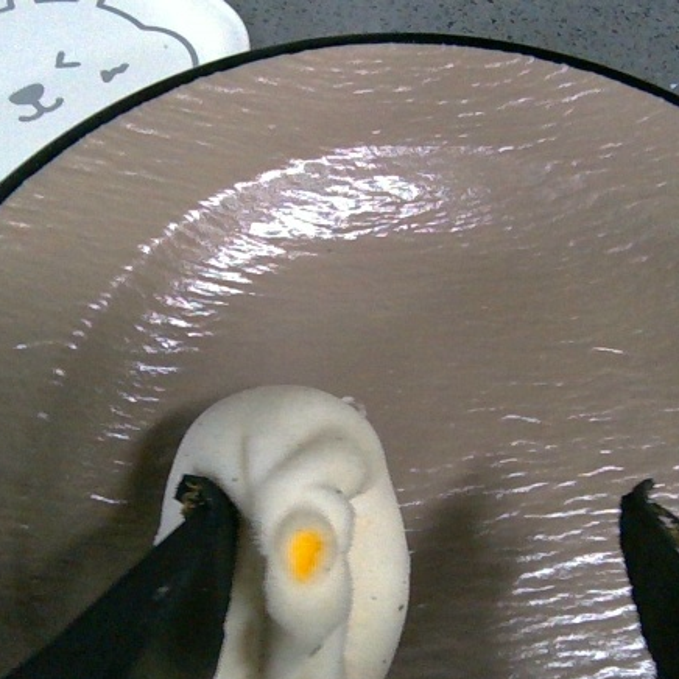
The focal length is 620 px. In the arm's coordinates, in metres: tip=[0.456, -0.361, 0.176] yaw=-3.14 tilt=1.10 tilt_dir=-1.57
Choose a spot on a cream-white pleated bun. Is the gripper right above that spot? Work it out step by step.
Cream-white pleated bun: pixel (321, 583)
Going straight down, the gripper lands at: (415, 534)
Gap right in the image: about -0.015 m
Gap up in the image: about -0.013 m
Image right, in the arm's axes = (cos(yaw), sin(yaw)) = (cos(-3.14), sin(-3.14)) = (-1.000, -0.002)
Image up, in the arm's axes = (-sin(yaw), cos(yaw)) = (0.002, -1.000)
Move = gap right * image right + gap up * image up = -0.015 * (-1.000, -0.002) + (-0.013) * (0.002, -1.000) = (0.015, 0.013) m
Target = tip + move = (0.456, -0.361) + (0.015, 0.013) = (0.471, -0.348) m
Length of the move = sqrt(0.015^2 + 0.013^2) = 0.01985 m
Lined up (within 0.02 m)? 0.01985 < 0.02, so yes
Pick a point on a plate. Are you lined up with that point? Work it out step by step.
Plate: pixel (573, 292)
Going straight down, the gripper lands at: (415, 534)
Gap right in the image: about 0.042 m
Gap up in the image: about 0.067 m
Image right, in the arm's axes = (cos(yaw), sin(yaw)) = (cos(-3.14), sin(-3.14)) = (-1.000, -0.002)
Image up, in the arm's axes = (-sin(yaw), cos(yaw)) = (0.002, -1.000)
Move = gap right * image right + gap up * image up = 0.042 * (-1.000, -0.002) + 0.067 * (0.002, -1.000) = (-0.042, -0.067) m
Target = tip + move = (0.456, -0.361) + (-0.042, -0.067) = (0.414, -0.428) m
Length of the move = sqrt((-0.042)^2 + (-0.067)^2) = 0.079 m
Lined up (within 0.02 m)? 0.079 >= 0.02, so no
